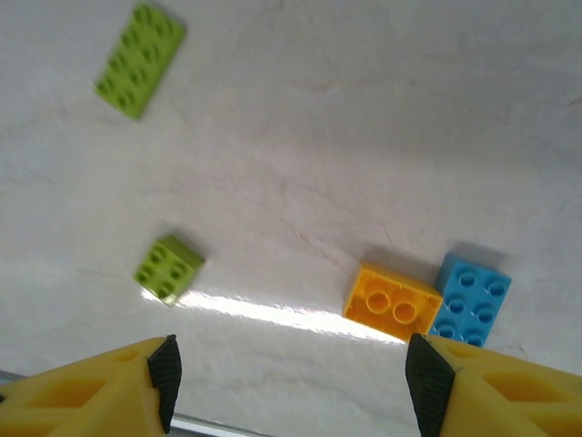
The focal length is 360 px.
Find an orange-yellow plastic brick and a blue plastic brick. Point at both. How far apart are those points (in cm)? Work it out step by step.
Orange-yellow plastic brick: pixel (393, 302), depth: about 20.3 cm
Blue plastic brick: pixel (471, 299), depth: about 19.7 cm
Gap across the image: about 4.2 cm
Depth gap = 20.3 - 19.7 = 0.6 cm
Distance = sqrt(gap across the image^2 + depth gap^2) = sqrt(4.2^2 + 0.6^2) = 4.2 cm
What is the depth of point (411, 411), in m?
0.231
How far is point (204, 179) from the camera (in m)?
0.231
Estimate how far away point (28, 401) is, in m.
0.061
